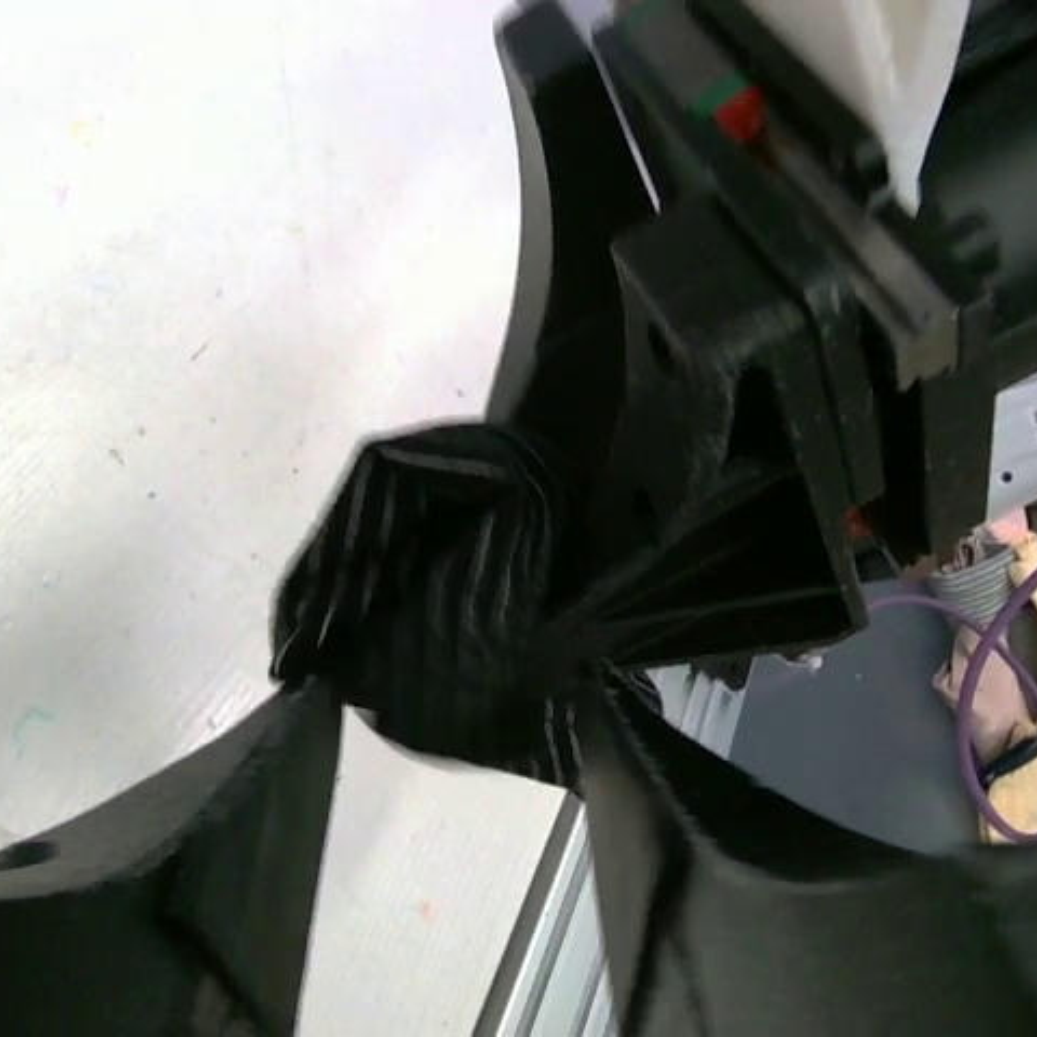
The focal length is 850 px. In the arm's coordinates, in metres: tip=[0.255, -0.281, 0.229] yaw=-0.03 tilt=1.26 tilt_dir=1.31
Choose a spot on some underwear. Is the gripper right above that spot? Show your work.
Underwear: pixel (439, 627)
Going straight down, the gripper lands at: (460, 664)
Error right in the picture ≈ -0.011 m
Error up in the picture ≈ 0.004 m
Picture right, in the arm's axes = (cos(yaw), sin(yaw)) = (cos(-0.03), sin(-0.03)) = (1.000, -0.030)
Picture up, in the arm's axes = (-sin(yaw), cos(yaw)) = (0.030, 1.000)
Move = error right × picture right + error up × picture up = -0.011 × (1.000, -0.030) + 0.004 × (0.030, 1.000) = (-0.011, 0.004) m
Target = tip + move = (0.255, -0.281) + (-0.011, 0.004) = (0.244, -0.277) m
Distance to move = √((-0.011)² + 0.004²) = 0.012 m
Lined up (within 0.02 m)? 0.012 < 0.02, so yes
